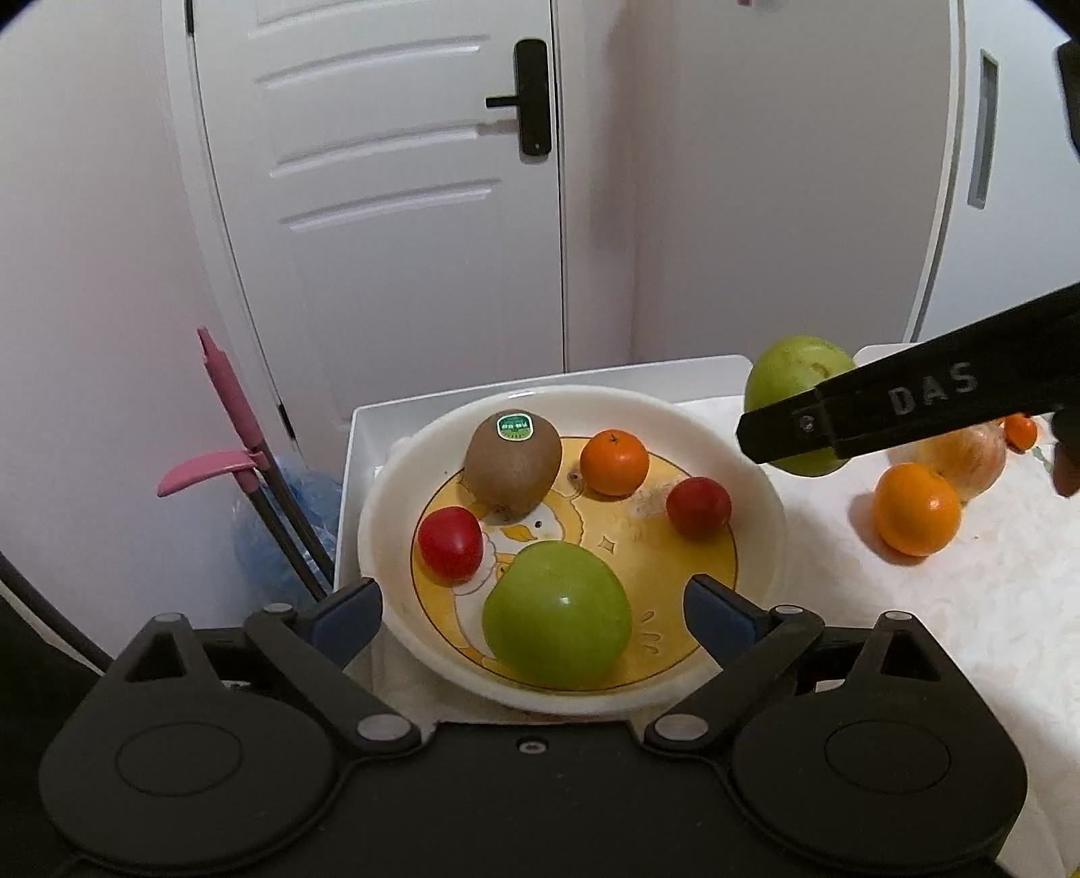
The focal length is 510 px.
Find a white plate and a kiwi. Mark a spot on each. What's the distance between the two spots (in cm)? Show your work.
White plate: at (673, 434), depth ≈ 29.1 cm
Kiwi: at (515, 452), depth ≈ 25.5 cm
Offset across the image ≈ 9.2 cm
Depth offset = 29.1 − 25.5 = 3.6 cm
Total distance = √(offset across the image² + depth offset²) = √(9.2² + 3.6²) = 9.9 cm
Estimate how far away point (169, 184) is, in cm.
70.3
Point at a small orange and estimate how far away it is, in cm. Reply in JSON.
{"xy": [916, 507], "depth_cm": 21.5}
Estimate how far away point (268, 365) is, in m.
1.130
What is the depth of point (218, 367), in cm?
33.7
